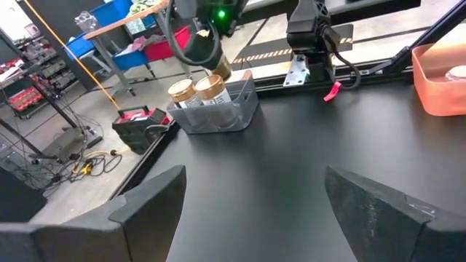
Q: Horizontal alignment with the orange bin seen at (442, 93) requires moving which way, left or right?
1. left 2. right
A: 2. right
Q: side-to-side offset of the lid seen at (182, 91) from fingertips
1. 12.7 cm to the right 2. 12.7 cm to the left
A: 2. 12.7 cm to the left
